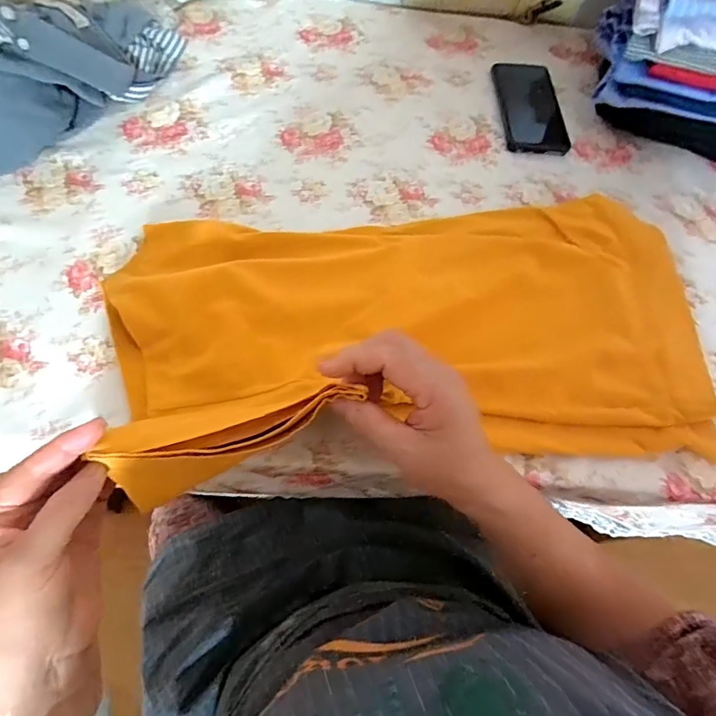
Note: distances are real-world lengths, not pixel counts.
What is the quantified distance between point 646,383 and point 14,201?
2.148 ft

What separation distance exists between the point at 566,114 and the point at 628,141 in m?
0.085

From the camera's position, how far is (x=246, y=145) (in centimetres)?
51.9

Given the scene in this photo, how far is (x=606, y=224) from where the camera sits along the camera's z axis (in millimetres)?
473

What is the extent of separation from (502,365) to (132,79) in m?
0.525

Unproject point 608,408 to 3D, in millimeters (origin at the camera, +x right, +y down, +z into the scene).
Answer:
(228, 46, 409)

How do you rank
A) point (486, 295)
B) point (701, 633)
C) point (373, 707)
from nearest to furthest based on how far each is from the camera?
point (373, 707) → point (701, 633) → point (486, 295)

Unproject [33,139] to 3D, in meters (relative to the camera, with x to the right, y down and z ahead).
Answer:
(-0.353, -0.238, 0.487)

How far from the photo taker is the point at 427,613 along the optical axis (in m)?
0.336

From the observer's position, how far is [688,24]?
0.458 meters

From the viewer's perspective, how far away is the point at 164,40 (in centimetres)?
55.7

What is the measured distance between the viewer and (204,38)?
23.36 inches

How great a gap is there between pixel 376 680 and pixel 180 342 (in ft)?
0.955

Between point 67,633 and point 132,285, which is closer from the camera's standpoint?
point 67,633

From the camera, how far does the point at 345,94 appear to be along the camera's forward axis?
1.860 ft

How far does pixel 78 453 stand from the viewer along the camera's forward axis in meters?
0.274

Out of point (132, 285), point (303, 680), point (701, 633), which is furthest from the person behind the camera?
point (132, 285)

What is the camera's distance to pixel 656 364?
1.357ft

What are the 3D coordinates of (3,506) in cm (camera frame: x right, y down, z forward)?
(-20.4, 8.5, 25.8)

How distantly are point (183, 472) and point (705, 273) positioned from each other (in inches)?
21.85

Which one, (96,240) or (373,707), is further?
(96,240)

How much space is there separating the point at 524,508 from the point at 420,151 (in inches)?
16.66

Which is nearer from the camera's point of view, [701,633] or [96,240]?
[701,633]
